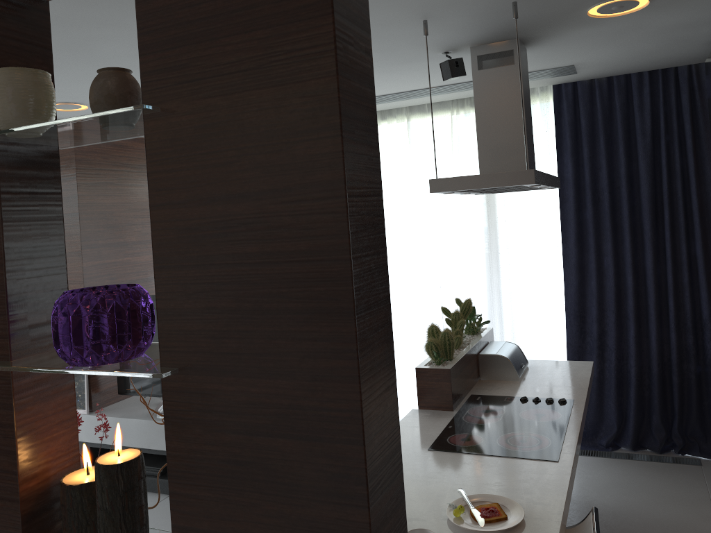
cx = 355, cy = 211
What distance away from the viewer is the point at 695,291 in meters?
4.07

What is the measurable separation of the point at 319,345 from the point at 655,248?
3.96 metres

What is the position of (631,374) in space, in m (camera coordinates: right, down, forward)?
(1.87, 1.10, 4.15)

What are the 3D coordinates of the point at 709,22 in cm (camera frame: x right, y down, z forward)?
(175, -93, 303)

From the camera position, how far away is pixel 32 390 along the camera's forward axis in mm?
911

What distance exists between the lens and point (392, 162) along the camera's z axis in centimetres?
489

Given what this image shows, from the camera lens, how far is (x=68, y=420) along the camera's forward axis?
0.96 meters

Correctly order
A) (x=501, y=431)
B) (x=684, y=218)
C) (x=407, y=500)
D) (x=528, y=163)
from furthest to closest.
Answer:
(x=684, y=218) → (x=528, y=163) → (x=501, y=431) → (x=407, y=500)

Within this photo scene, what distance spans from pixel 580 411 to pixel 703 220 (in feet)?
6.31

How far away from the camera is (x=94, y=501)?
34.4 inches

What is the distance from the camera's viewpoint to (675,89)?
403cm

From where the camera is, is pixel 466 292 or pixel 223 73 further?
pixel 466 292

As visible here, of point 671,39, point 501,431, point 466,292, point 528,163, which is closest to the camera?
point 501,431

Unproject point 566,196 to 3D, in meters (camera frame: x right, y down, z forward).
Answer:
(1.49, -0.11, 4.32)

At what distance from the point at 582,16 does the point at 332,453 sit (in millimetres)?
2617

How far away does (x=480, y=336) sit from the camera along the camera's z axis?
3617mm

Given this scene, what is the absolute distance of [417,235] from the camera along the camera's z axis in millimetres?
4858

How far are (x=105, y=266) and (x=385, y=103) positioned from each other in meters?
2.36

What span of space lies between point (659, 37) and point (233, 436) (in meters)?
3.30

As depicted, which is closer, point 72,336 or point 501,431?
point 72,336

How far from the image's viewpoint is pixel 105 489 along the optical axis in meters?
0.83

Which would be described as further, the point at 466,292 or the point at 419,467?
the point at 466,292

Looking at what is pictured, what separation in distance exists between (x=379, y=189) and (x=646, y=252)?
153 inches
